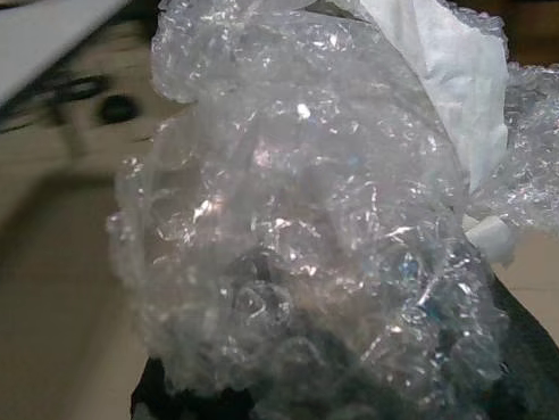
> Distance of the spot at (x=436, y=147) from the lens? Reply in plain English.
Depth: 7.5 cm.
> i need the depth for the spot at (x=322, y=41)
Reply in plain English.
I'd say 8.1 cm.
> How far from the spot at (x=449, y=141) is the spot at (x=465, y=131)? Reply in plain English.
Just about 0.6 cm.
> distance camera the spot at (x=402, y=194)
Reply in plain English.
Estimated at 6.8 cm.
